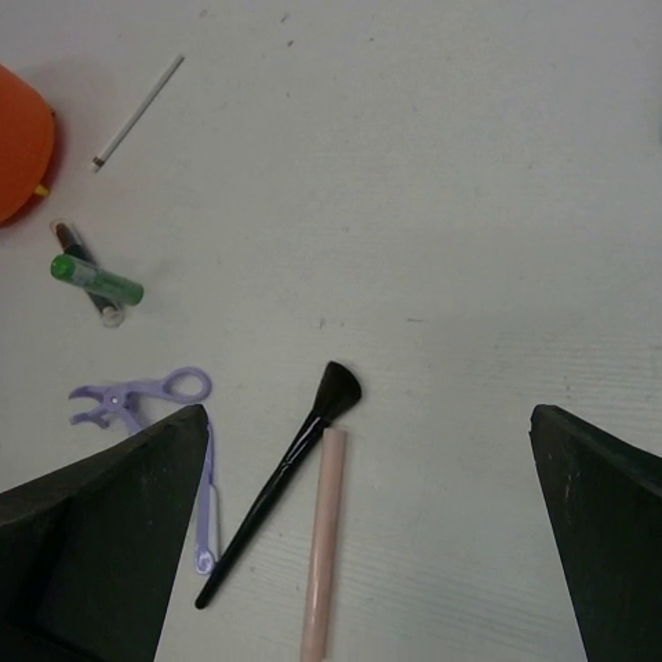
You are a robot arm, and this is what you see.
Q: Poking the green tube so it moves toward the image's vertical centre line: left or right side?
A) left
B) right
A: A) left
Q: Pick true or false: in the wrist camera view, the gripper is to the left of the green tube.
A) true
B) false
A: B) false
